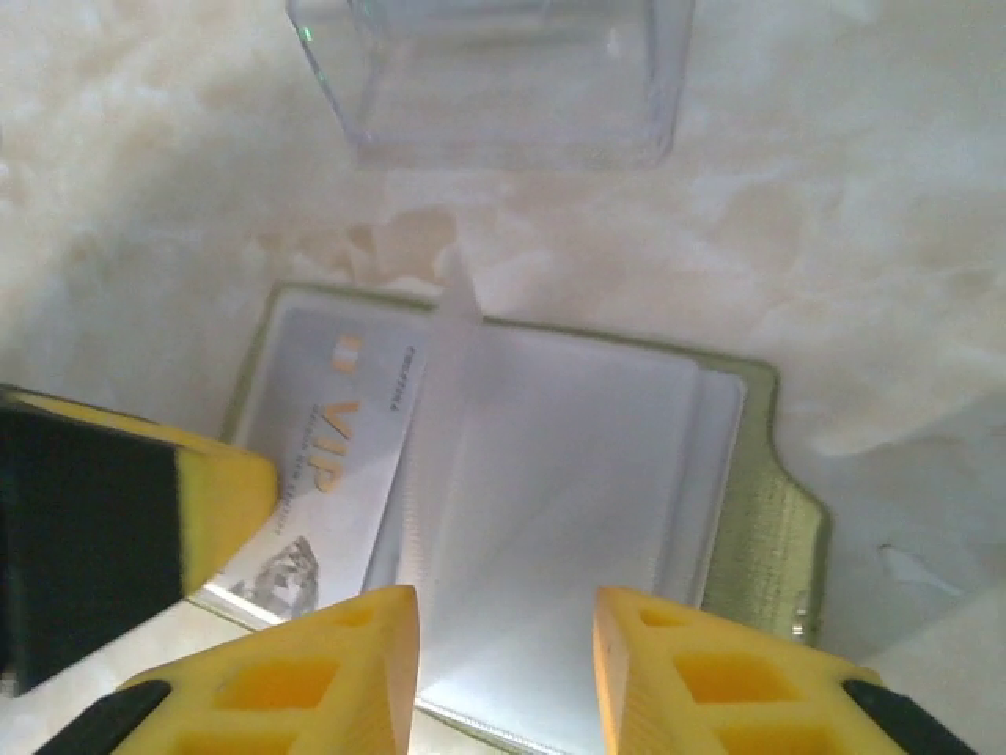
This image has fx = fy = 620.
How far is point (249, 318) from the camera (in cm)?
21.1
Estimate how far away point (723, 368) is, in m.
0.156
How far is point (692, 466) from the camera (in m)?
0.153
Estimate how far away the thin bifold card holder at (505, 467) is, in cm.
17.6
